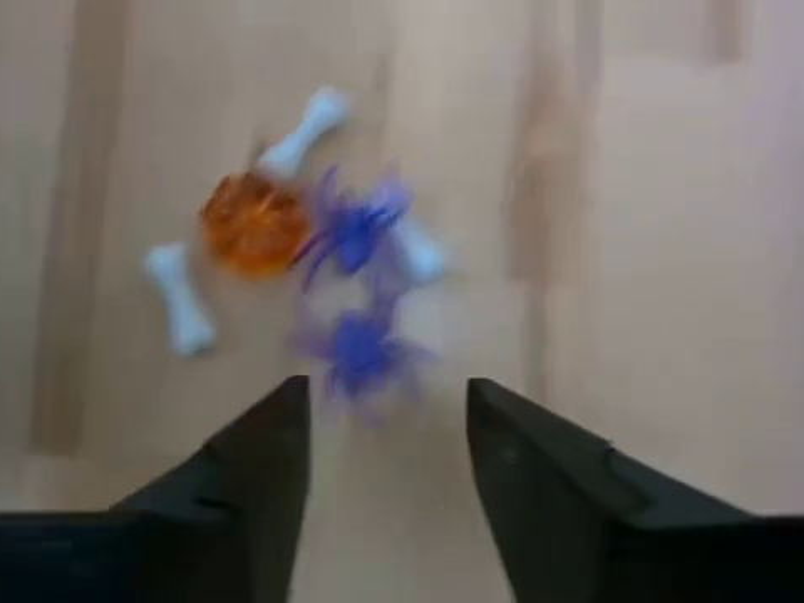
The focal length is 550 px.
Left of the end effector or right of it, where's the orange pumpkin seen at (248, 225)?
Confirmed: left.
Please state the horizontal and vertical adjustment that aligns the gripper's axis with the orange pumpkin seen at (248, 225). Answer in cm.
Move 3.2 cm left and 3.0 cm up.
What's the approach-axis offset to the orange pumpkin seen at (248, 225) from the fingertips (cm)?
Close to 2.7 cm.
